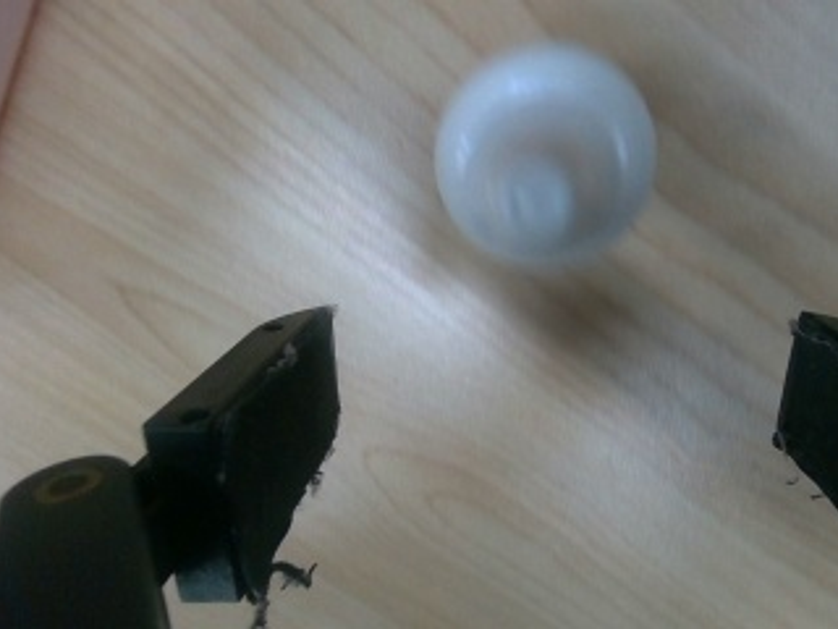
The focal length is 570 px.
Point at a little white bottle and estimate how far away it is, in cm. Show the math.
Pixel: (546, 155)
Edge pixels: (496, 57), (593, 252)
Size in pixels = sqrt((593 - 496)^2 + (252 - 57)^2) = 218 px
Physical size: about 4.7 cm
Depth = focal length * physical size / size in pixels = 570 * 4.7 / 218 = 12.3 cm
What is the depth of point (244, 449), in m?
0.068
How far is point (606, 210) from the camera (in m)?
0.128
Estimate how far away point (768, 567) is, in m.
0.158
